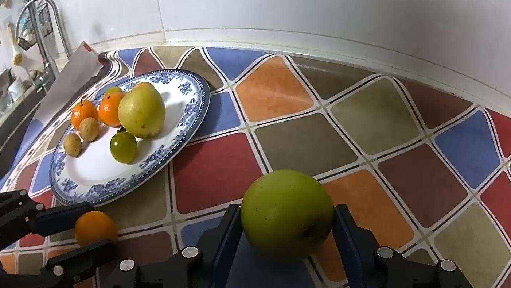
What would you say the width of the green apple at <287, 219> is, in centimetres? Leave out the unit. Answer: 4.7
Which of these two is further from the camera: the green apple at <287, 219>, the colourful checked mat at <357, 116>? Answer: colourful checked mat
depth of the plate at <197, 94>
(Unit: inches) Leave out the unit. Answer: 8.7
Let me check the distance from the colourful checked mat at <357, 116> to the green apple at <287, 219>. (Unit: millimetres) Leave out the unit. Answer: 141
